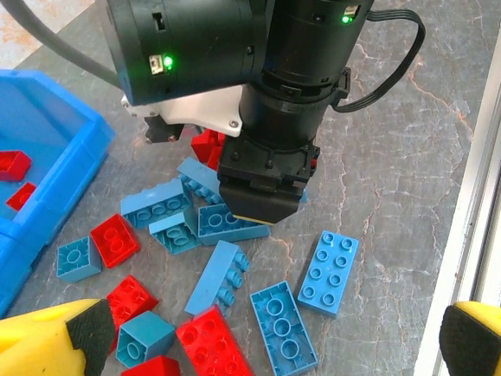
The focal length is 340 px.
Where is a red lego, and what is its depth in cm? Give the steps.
Location: (206, 338)
Edge pixels: (195, 368), (238, 346)
Size in the image = √((238 - 195)² + (368 - 346)²) = 48 px
Real size ≈ 3.3 cm
Distance from the camera = focal length × real size / size in the image = 340 × 3.3 / 48 = 23.4 cm
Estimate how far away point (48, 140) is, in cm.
42.9
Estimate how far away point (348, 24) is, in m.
0.158
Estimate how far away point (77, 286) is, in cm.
32.4
